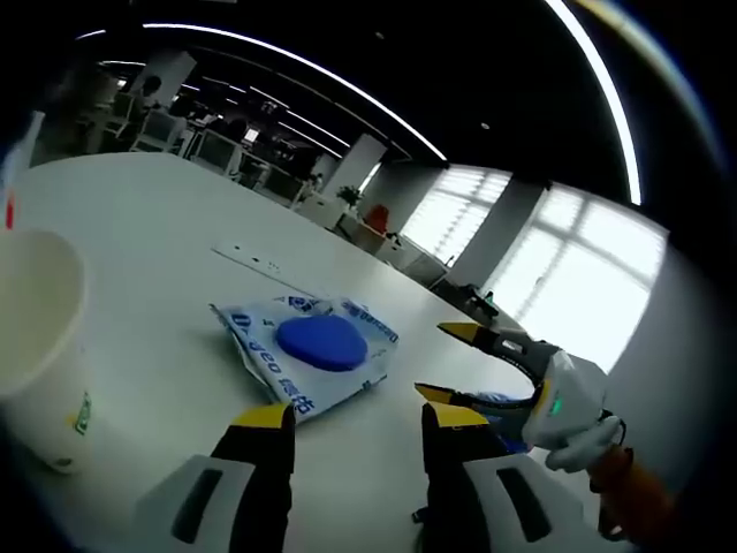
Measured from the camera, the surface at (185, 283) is 0.192 metres away.
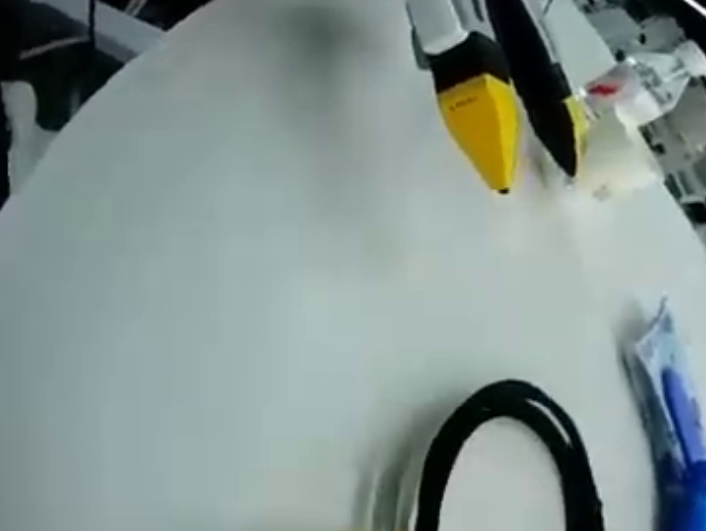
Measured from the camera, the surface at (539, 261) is 0.259 metres away.
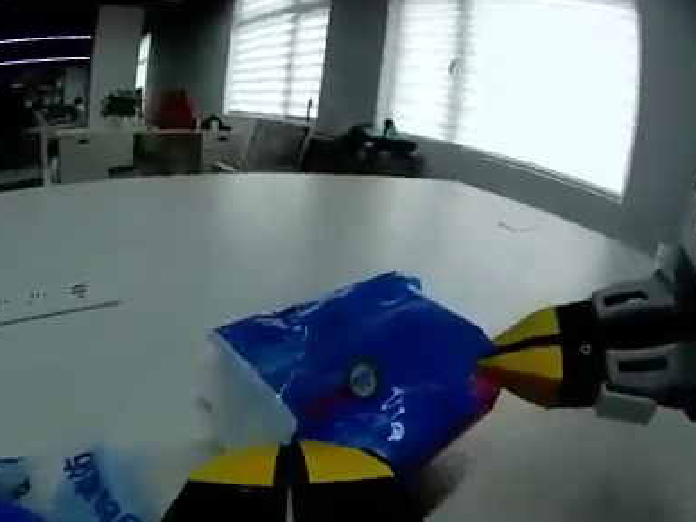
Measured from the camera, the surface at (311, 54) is 3.102 metres away.
